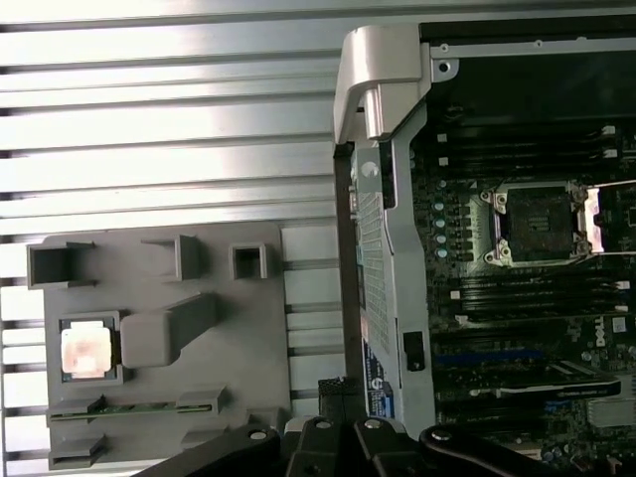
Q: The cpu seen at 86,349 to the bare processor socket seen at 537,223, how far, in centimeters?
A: 41.2 cm
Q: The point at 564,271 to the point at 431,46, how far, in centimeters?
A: 25.3 cm
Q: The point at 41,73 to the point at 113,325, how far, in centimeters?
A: 25.0 cm
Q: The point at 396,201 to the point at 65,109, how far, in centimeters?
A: 33.7 cm
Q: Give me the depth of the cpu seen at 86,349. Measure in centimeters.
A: 34.1 cm
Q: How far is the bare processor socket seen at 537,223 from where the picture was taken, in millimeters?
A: 350 mm
